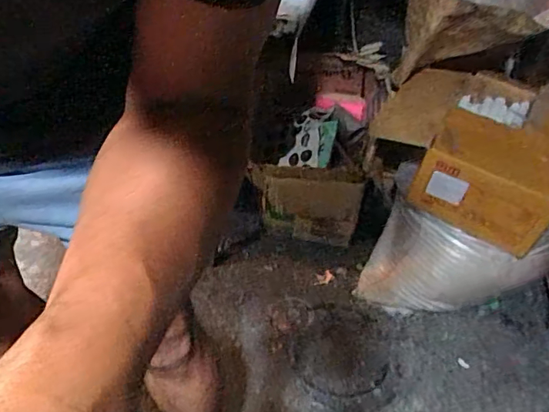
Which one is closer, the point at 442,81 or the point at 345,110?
the point at 442,81

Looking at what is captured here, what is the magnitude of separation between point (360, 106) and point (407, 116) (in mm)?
286

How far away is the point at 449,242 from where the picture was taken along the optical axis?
112.0 centimetres

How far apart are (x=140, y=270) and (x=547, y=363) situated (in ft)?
3.765

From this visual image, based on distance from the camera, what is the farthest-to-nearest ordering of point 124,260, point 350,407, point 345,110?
point 345,110
point 350,407
point 124,260

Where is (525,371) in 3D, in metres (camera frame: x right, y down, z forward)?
(0.515, 0.343, 1.100)

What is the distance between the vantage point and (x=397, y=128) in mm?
1112

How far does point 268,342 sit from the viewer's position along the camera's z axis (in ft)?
3.740

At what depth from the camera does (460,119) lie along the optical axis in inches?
44.58

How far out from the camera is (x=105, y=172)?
27.9 centimetres

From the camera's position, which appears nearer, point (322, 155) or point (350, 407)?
point (350, 407)

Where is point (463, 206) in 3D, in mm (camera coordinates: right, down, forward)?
(399, 2, 1119)

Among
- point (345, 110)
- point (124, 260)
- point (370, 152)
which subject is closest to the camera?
point (124, 260)

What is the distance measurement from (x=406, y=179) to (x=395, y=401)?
0.477m

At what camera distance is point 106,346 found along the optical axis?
0.175 m

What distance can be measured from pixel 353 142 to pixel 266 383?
64.3cm

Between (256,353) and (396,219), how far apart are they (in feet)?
1.533

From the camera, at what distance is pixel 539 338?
3.839 ft

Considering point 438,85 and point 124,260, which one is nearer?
point 124,260

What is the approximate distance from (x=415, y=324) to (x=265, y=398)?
0.383 metres

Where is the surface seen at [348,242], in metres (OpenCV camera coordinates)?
(0.185, 0.092, 1.304)

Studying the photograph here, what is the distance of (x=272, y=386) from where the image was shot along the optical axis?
1070 millimetres

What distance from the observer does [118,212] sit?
0.231 metres
